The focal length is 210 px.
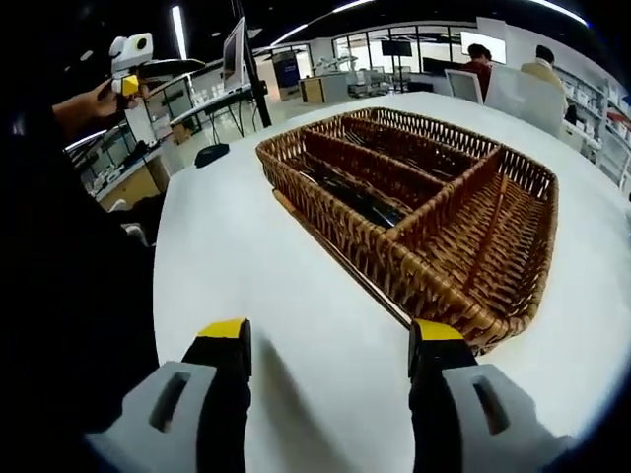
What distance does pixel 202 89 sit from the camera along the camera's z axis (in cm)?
427.1

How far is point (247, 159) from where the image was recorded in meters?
0.39

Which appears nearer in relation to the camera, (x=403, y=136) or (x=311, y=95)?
(x=403, y=136)

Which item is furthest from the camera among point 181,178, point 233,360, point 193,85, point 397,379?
point 193,85

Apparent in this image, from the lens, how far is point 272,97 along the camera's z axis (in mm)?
5262

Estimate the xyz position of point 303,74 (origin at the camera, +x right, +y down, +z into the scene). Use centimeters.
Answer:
(-70.1, -471.7, 500.4)

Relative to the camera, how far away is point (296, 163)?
0.31 metres

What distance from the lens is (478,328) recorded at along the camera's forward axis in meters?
0.07

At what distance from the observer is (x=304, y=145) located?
0.33 meters

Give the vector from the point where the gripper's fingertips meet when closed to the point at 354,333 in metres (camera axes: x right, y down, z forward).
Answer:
(0.007, 0.014, -0.003)

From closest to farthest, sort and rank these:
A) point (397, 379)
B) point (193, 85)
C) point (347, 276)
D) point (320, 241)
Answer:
point (397, 379)
point (347, 276)
point (320, 241)
point (193, 85)

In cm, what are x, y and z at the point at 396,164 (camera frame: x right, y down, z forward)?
(6.8, -6.3, 18.5)

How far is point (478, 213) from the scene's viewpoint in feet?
0.57

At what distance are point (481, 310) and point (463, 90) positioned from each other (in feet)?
6.95

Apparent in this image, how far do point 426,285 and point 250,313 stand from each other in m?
0.13

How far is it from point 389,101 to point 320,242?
66.7cm

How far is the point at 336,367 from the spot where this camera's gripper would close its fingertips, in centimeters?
3.6

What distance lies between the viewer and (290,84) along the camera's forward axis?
16.718 feet

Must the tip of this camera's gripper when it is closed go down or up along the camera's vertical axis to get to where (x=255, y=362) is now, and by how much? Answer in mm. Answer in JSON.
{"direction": "down", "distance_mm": 36}

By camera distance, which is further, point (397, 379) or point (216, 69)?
point (216, 69)

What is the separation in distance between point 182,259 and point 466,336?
0.28 meters

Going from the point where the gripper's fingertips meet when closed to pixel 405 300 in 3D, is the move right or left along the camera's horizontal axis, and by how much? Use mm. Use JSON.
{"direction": "right", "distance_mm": 40}

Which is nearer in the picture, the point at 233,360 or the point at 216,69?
the point at 233,360

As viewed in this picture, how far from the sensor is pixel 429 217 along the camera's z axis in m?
0.14

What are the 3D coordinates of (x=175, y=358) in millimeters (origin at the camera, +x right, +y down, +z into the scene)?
(-128, 109, 115)

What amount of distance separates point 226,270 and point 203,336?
111 mm

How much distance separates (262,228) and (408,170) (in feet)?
0.53
